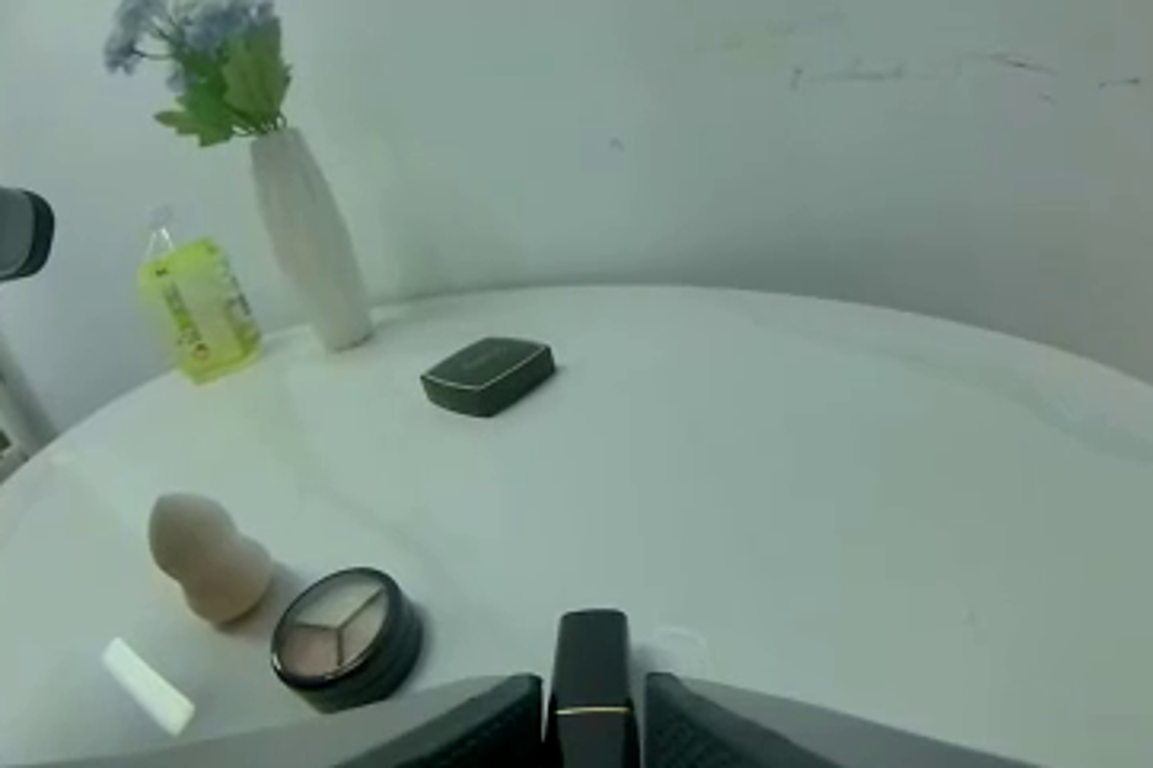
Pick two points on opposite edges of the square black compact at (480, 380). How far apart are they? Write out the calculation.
Actual size ≈ 7.4 cm
Endpoints: (438, 405), (543, 344)
Size in pixels = sqrt((543 - 438)^2 + (405 - 344)^2) = 121 px
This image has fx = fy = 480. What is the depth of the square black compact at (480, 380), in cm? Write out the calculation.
Depth = focal length * actual size / size in pixels = 480 * 7.4 / 121 = 29.4 cm
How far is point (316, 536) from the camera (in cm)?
21.1
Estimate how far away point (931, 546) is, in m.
0.148
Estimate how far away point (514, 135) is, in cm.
41.5
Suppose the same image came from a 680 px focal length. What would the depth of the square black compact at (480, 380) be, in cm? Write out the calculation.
Depth = focal length * actual size / size in pixels = 680 * 7.4 / 121 = 41.6 cm
